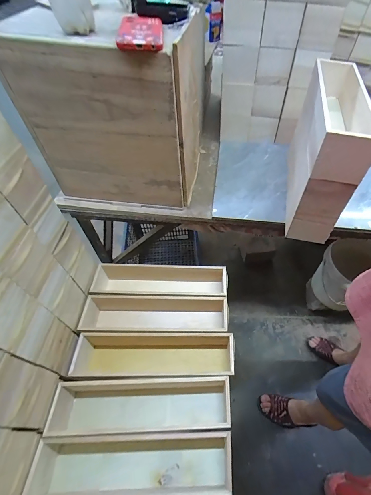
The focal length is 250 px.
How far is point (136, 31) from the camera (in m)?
0.461
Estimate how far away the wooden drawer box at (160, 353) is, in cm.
67.0
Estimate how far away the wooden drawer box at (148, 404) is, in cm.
60.4
